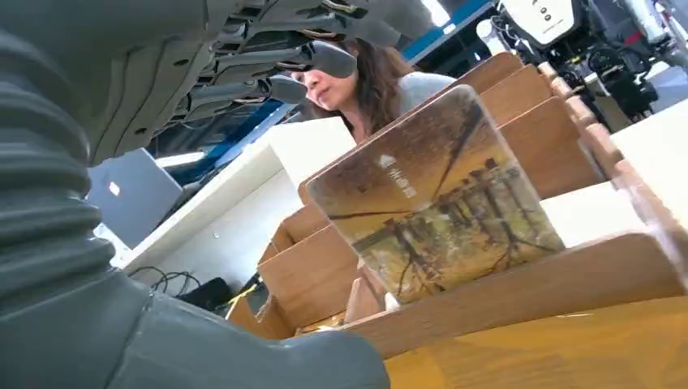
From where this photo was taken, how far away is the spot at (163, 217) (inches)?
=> 27
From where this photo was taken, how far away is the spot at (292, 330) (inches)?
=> 9
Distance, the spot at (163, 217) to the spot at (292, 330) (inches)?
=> 22
